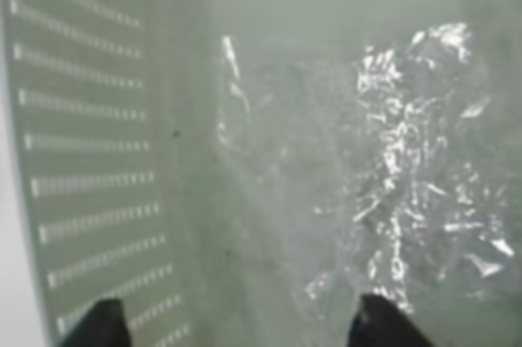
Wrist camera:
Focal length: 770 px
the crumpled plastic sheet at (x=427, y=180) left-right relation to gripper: Right.
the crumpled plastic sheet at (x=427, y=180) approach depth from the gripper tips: 12 centimeters.
